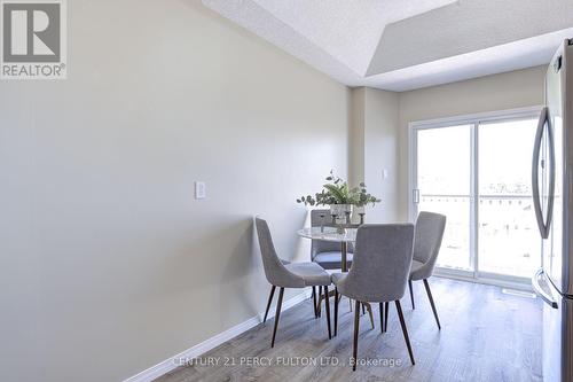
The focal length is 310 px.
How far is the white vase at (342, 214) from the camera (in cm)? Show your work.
Edge pixels: (329, 209), (352, 209)
Actual size ≈ 19.9 cm
Apparent size = 352 - 329 = 23 px
Distance from the camera = focal length · actual size / apparent size = 310 · 19.9 / 23 = 268.2 cm
